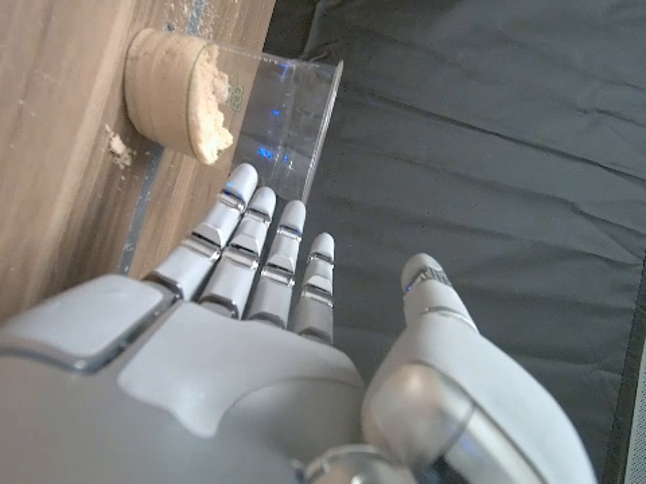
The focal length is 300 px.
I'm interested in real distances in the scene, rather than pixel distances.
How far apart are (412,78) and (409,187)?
191mm

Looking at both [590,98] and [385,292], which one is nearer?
[385,292]

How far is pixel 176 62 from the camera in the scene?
170mm

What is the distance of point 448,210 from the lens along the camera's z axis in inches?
22.73

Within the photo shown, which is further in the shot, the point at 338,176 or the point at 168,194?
the point at 338,176

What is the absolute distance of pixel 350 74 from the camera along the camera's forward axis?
1.843 feet

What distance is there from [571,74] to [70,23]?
32.40 inches

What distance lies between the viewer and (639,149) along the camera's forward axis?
658mm

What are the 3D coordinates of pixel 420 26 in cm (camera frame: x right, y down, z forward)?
(18.2, -37.6, 59.3)

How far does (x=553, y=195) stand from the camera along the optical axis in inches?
24.27

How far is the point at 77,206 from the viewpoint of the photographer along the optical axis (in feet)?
0.511

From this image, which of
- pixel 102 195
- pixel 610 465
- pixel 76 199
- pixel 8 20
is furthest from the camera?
pixel 610 465

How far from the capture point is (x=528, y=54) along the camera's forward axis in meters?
0.629

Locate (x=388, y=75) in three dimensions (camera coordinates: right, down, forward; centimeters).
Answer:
(11.9, -28.4, 57.5)

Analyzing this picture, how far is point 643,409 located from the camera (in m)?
0.626

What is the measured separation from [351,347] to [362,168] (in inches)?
11.75

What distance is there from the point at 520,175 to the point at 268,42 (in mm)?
525

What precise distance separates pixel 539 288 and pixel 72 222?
71.5cm

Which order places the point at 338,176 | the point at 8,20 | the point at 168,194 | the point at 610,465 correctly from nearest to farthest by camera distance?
the point at 8,20, the point at 168,194, the point at 338,176, the point at 610,465

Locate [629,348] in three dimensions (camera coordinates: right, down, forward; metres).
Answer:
(0.603, 0.197, 0.629)

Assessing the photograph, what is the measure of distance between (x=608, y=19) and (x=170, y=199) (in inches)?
35.59

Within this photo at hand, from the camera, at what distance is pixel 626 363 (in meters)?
0.628
